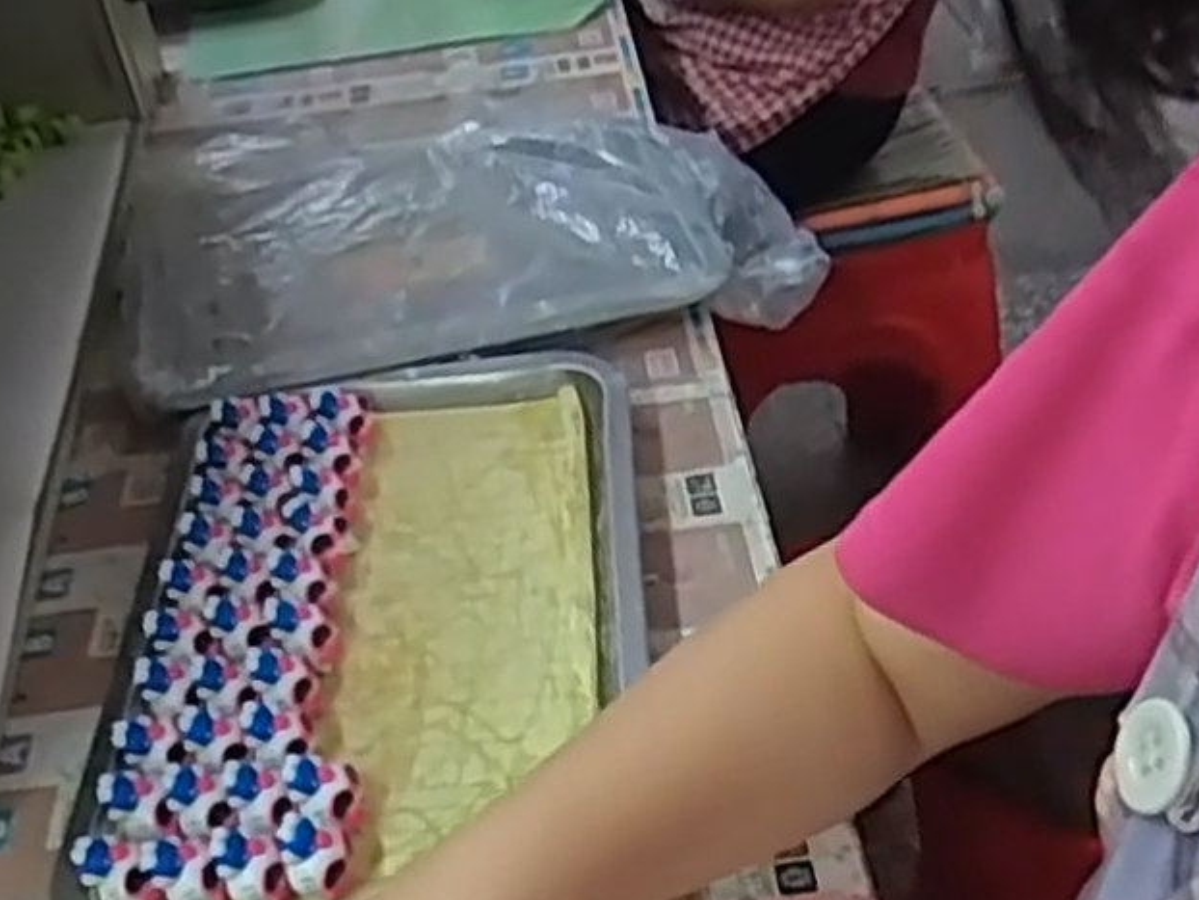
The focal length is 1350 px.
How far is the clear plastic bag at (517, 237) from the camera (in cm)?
76.2
